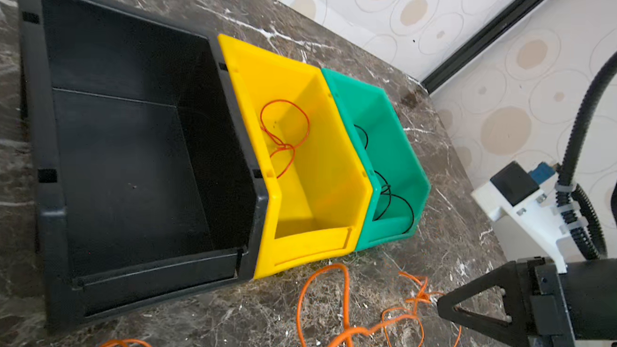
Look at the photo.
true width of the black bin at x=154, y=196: 11.9 cm
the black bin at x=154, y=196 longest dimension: 17.9 cm
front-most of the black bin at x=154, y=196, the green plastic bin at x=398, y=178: The black bin
